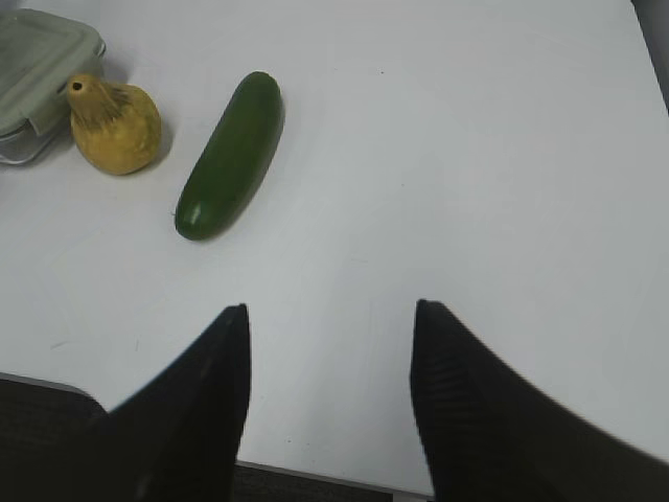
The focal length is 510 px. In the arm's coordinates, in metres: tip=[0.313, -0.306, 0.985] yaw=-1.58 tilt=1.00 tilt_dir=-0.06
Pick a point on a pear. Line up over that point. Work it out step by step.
Pear: pixel (115, 119)
Where the gripper would land: (298, 476)
Offset right in the picture ≈ -0.144 m
Offset up in the picture ≈ 0.239 m
Picture right, in the arm's axes = (cos(yaw), sin(yaw)) = (cos(-1.58), sin(-1.58)) = (-0.009, -1.000)
Picture up, in the arm's axes = (-sin(yaw), cos(yaw)) = (1.000, -0.009)
Move = offset right * picture right + offset up * picture up = -0.144 * (-0.009, -1.000) + 0.239 * (1.000, -0.009) = (0.240, 0.142) m
Target = tip + move = (0.313, -0.306) + (0.240, 0.142) = (0.553, -0.164) m
Length of the move = sqrt(0.240^2 + 0.142^2) = 0.279 m
Lined up before the move (within 0.02 m)? 0.279 >= 0.02, so no
